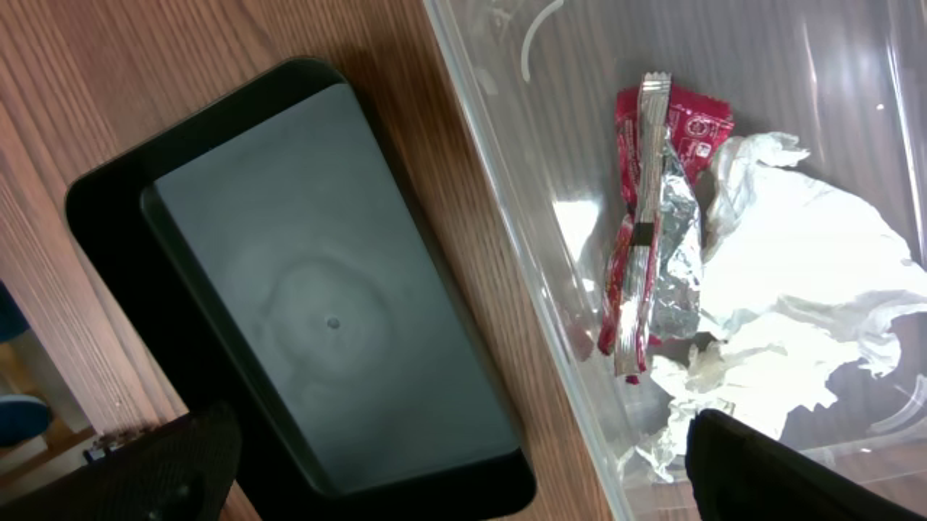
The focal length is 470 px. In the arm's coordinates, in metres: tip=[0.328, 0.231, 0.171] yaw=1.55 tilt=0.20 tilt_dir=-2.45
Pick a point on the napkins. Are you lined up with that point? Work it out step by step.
Napkins: at (811, 303)
Where the gripper would land: (503, 229)
Error right in the picture ≈ 0.150 m
Error up in the picture ≈ -0.023 m
Picture right, in the arm's axes = (cos(yaw), sin(yaw)) = (cos(1.55), sin(1.55)) = (0.021, 1.000)
Picture up, in the arm's axes = (-sin(yaw), cos(yaw)) = (-1.000, 0.021)
Move = error right × picture right + error up × picture up = 0.150 × (0.021, 1.000) + (-0.023) × (-1.000, 0.021) = (0.026, 0.150) m
Goal = tip + move = (0.328, 0.231) + (0.026, 0.150) = (0.354, 0.381) m
Length of the move = √(0.026² + 0.150²) = 0.152 m
Lined up (within 0.02 m)? 0.152 ≥ 0.02, so no
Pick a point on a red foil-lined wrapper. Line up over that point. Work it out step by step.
Red foil-lined wrapper: at (646, 217)
Where the gripper would land: (503, 229)
Error right in the picture ≈ 0.061 m
Error up in the picture ≈ 0.021 m
Picture right, in the arm's axes = (cos(yaw), sin(yaw)) = (cos(1.55), sin(1.55)) = (0.021, 1.000)
Picture up, in the arm's axes = (-sin(yaw), cos(yaw)) = (-1.000, 0.021)
Move = error right × picture right + error up × picture up = 0.061 × (0.021, 1.000) + 0.021 × (-1.000, 0.021) = (-0.020, 0.061) m
Goal = tip + move = (0.328, 0.231) + (-0.020, 0.061) = (0.308, 0.292) m
Length of the move = √((-0.020)² + 0.061²) = 0.064 m
Lined up to begin with (within 0.02 m)? 0.064 ≥ 0.02, so no
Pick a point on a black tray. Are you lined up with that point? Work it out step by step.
Black tray: at (320, 303)
Where the gripper would land: (503, 229)
Error right in the picture ≈ -0.114 m
Error up in the picture ≈ -0.054 m
Picture right, in the arm's axes = (cos(yaw), sin(yaw)) = (cos(1.55), sin(1.55)) = (0.021, 1.000)
Picture up, in the arm's axes = (-sin(yaw), cos(yaw)) = (-1.000, 0.021)
Move = error right × picture right + error up × picture up = -0.114 × (0.021, 1.000) + (-0.054) × (-1.000, 0.021) = (0.052, -0.115) m
Goal = tip + move = (0.328, 0.231) + (0.052, -0.115) = (0.380, 0.116) m
Length of the move = √(0.052² + (-0.115)²) = 0.126 m
Lined up (within 0.02 m)? 0.126 ≥ 0.02, so no
